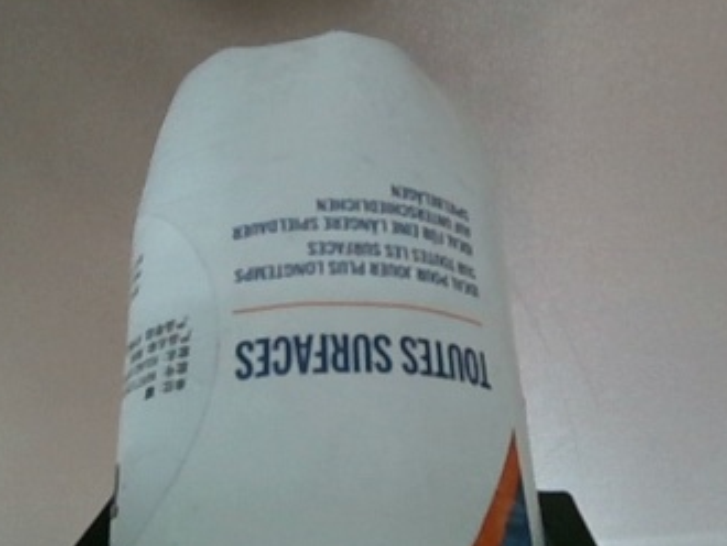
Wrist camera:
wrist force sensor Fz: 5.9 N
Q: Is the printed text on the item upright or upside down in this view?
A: The text is upside down in this view.
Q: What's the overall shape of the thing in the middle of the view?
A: It looks like a cylinder, narrowing towards its far end.
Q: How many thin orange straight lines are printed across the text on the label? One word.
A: One
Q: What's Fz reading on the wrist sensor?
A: Fz is reading 5.9 N.
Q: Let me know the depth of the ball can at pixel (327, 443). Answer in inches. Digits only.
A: 4.6
